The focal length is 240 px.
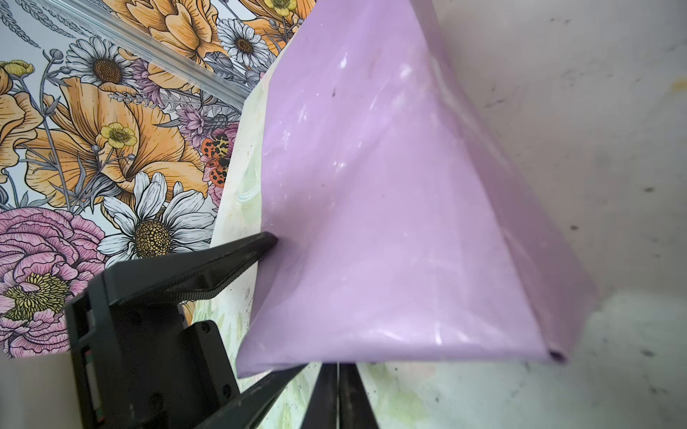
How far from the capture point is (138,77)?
624 mm

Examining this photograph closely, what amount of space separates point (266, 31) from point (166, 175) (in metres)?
0.434

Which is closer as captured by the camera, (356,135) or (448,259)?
(448,259)

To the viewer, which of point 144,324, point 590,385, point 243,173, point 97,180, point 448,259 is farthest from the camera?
point 97,180

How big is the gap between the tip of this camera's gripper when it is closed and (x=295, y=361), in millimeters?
18

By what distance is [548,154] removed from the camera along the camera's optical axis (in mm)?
110

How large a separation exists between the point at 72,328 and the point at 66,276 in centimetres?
64.8

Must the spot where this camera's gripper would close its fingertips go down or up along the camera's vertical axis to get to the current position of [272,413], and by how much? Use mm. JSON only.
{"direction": "down", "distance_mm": 125}

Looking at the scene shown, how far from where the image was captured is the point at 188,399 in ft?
0.427

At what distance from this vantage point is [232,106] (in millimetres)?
762

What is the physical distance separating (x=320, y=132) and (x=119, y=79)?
0.775 metres

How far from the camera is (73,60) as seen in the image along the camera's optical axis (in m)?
0.554

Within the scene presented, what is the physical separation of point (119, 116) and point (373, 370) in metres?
0.800

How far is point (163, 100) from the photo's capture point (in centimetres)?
65.6

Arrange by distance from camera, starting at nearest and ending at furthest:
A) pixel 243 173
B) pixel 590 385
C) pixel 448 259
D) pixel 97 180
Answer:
pixel 448 259, pixel 590 385, pixel 243 173, pixel 97 180

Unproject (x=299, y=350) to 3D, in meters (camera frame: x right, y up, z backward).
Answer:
(-0.013, -0.040, -0.084)

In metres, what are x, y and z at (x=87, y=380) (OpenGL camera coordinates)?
(-0.115, -0.066, -0.110)

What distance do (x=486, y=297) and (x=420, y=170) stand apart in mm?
32

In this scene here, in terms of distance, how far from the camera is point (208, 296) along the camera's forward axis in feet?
0.546

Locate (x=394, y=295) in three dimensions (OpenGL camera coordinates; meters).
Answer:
(0.015, -0.016, -0.061)

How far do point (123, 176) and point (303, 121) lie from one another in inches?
27.37

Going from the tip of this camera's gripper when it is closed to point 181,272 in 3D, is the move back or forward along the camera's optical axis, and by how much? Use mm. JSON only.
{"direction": "forward", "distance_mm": 34}

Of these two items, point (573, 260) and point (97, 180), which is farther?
point (97, 180)

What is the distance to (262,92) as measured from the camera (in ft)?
1.854

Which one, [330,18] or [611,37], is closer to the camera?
[611,37]

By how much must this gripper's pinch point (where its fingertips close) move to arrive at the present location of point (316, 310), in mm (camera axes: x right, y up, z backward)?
(-6, 24, 13)

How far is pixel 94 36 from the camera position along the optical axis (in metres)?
0.575
